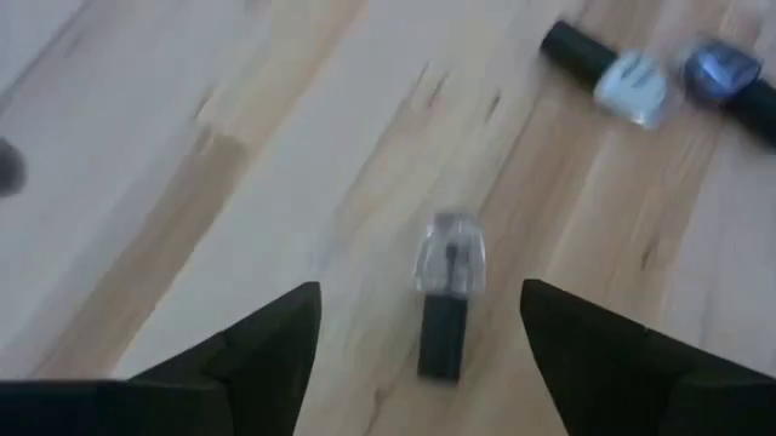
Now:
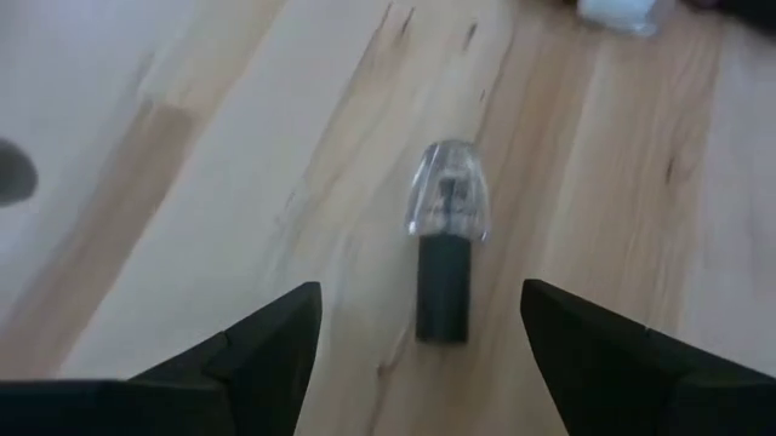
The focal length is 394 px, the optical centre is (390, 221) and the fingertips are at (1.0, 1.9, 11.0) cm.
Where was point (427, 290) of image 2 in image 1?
[426, 336]
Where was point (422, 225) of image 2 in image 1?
[428, 283]
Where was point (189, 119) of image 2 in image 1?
[241, 150]
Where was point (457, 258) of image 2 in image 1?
[454, 314]
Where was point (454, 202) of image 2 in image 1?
[456, 265]
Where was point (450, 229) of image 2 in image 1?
[451, 287]
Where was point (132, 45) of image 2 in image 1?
[197, 73]
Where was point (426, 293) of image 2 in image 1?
[425, 339]
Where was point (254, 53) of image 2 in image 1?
[302, 95]
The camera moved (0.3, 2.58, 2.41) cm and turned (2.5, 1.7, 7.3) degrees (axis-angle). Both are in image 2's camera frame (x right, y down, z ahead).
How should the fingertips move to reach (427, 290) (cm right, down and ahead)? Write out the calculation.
Same point in image 1: (426, 336)
Lens distortion: small
With the camera's turn undone = (426, 336) rotated by (-2.5, -1.7, -7.3) degrees = (430, 350)
Disparity in y = 350 - 290 = 60 px
Pixels from centre = 350 - 221 = 129 px
Depth = (focal length × move down - pixels from centre × move ahead) / disparity = (394 × 2.58 - 129 × 2.41) / 60 = (1016.52 - 310.89) / 60 = 705.63 / 60 = 11.8 cm
Right of the camera = (x - centre x) × depth / focal length = (427 - 390) × 11.8 / 394 = 1.1 cm
Down from the camera = (y - centre y) × depth / focal length = (290 - 221) × 11.8 / 394 = 2.1 cm
From the fingertips = (right, down, depth) - fingertips = (1.1, 2.1, 11.8) - (1.0, 1.9, 11.0) = (0.1, 0.2, 0.8) cm
Between the fingers? maybe
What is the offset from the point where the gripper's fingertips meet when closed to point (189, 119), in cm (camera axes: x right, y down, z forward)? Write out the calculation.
Same point in image 1: (241, 150)
Lens distortion: small
With the camera's turn undone = (241, 150) rotated by (-2.5, -1.7, -7.3) degrees = (222, 187)
Disparity in y = 187 - 119 = 68 px
Pixels from centre = 187 - 221 = -34 px
Depth = (focal length × move down - pixels from centre × move ahead) / disparity = (394 × 2.58 - (-34) × 2.41) / 68 = (1016.52 - (-81.94)) / 68 = 1098.46 / 68 = 16.2 cm
Right of the camera = (x - centre x) × depth / focal length = (189 - 390) × 16.2 / 394 = -8.3 cm
Down from the camera = (y - centre y) × depth / focal length = (119 - 221) × 16.2 / 394 = -4.2 cm
From the fingertips = (right, down, depth) - fingertips = (-8.3, -4.2, 16.2) - (1.0, 1.9, 11.0) = (-9.3, -6.1, 5.2) cm
Between the fingers? no
